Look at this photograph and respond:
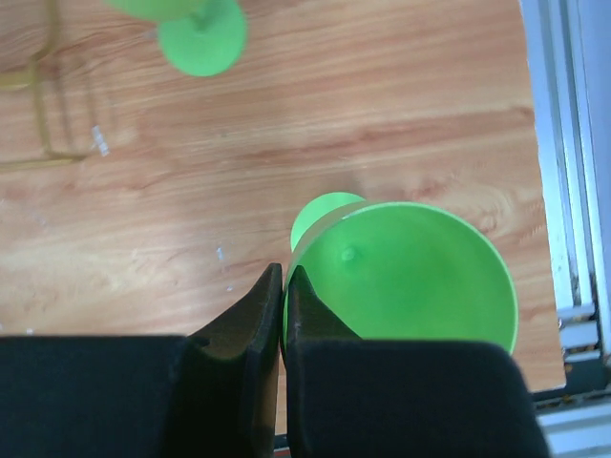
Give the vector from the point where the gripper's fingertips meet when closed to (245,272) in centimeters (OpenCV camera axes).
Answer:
(-4.4, 2.1, 18.2)

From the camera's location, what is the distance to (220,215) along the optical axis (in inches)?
12.86

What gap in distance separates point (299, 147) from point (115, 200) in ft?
0.550

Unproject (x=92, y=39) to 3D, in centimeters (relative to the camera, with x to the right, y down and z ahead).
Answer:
(-17.9, -15.9, 31.2)

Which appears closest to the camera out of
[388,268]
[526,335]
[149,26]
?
[388,268]

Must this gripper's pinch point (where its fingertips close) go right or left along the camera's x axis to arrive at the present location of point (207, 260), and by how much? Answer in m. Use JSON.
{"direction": "left", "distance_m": 0.078}

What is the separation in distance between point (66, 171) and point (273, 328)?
31.6cm

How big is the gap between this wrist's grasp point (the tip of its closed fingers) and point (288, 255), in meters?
0.182

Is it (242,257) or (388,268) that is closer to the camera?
(388,268)

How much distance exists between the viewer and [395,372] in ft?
0.104

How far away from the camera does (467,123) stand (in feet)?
1.052

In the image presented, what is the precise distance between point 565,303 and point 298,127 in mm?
300

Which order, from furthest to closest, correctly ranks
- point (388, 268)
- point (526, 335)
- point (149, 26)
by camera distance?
point (526, 335)
point (149, 26)
point (388, 268)

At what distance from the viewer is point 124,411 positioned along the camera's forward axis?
0.029 m

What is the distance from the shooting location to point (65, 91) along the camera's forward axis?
0.316 meters

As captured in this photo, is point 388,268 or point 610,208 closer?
point 388,268

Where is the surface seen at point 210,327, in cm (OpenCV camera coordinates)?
(-2.1, 2.3, 8.5)

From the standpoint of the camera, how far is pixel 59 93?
1.038 feet

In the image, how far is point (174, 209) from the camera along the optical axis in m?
0.326

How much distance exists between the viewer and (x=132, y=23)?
1.021 ft

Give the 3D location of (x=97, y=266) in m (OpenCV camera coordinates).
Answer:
(-0.183, 0.036, 0.330)

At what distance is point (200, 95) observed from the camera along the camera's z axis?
31.7cm

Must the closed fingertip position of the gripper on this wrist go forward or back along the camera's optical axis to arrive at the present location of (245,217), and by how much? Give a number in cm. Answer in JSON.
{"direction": "forward", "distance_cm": 17.8}

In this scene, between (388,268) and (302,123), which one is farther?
(302,123)

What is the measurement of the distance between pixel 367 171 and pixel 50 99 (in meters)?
0.281

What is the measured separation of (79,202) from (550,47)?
17.03 inches

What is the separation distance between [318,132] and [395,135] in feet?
0.220
